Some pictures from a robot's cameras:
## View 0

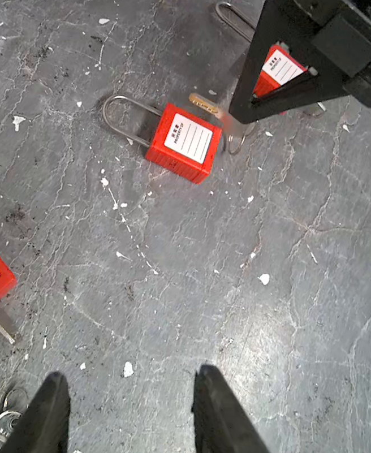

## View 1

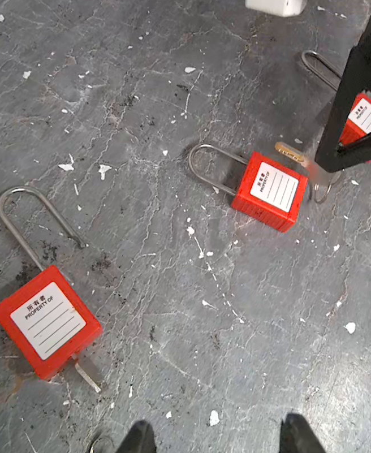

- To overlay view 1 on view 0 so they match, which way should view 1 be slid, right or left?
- Left
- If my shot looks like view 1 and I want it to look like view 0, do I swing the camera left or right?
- Right
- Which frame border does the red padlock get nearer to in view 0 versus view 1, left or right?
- Left
